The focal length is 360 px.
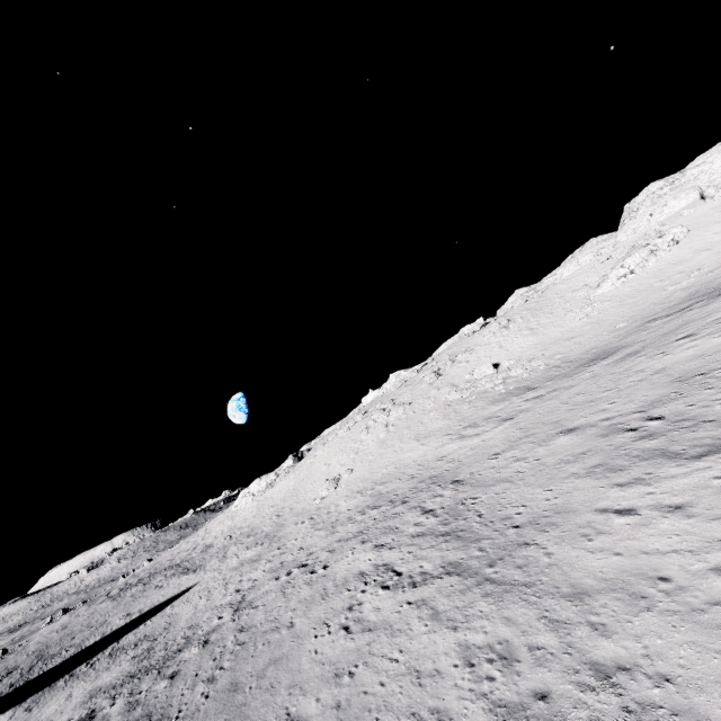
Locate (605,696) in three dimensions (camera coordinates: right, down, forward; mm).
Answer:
(4702, 6453, 6918)

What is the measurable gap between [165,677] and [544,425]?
23499 millimetres

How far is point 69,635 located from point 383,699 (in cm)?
4097

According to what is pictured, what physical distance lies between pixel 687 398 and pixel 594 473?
5.66m

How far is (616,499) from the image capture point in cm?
1203

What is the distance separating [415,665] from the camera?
991 centimetres

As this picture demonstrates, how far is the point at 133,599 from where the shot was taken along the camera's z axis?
1437 inches

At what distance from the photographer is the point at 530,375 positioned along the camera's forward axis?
35250mm

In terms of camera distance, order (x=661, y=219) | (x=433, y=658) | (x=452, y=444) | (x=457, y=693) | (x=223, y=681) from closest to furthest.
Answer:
(x=457, y=693) < (x=433, y=658) < (x=223, y=681) < (x=452, y=444) < (x=661, y=219)

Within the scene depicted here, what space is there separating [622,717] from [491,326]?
52321mm

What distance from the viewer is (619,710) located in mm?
6605

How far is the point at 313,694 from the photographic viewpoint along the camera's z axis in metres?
10.7

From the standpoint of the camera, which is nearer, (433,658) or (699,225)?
(433,658)

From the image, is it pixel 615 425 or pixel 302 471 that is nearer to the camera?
pixel 615 425

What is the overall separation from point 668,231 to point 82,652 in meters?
71.7

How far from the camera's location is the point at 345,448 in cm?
4681

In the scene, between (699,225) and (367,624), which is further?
(699,225)

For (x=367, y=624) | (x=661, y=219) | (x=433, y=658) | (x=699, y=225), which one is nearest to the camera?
(x=433, y=658)

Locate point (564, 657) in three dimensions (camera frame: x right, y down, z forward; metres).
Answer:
(4.55, 6.61, 8.02)

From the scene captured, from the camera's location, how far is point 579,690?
725cm

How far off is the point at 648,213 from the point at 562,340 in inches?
1284

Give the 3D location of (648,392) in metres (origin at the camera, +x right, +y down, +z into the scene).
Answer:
(14.13, 1.58, 17.70)

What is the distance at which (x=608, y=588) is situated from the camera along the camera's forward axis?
9094 mm
